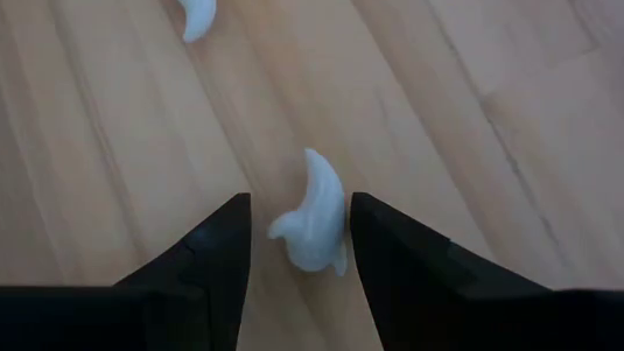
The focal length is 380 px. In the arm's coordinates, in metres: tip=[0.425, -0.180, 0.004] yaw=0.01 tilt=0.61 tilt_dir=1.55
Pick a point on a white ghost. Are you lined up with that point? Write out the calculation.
White ghost: pixel (315, 217)
Where the gripper would land if lowered straight down: (301, 206)
Error right in the picture: about 0.003 m
Error up in the picture: about -0.004 m
Picture right, in the arm's axes = (cos(yaw), sin(yaw)) = (cos(0.01), sin(0.01)) = (1.000, 0.010)
Picture up, in the arm's axes = (-sin(yaw), cos(yaw)) = (-0.010, 1.000)
Move = error right * picture right + error up * picture up = 0.003 * (1.000, 0.010) + (-0.004) * (-0.010, 1.000) = (0.003, -0.004) m
Goal = tip + move = (0.425, -0.180) + (0.003, -0.004) = (0.428, -0.184) m
Length of the move = sqrt(0.003^2 + (-0.004)^2) = 0.005 m
Lined up (within 0.02 m)? 0.005 < 0.02, so yes
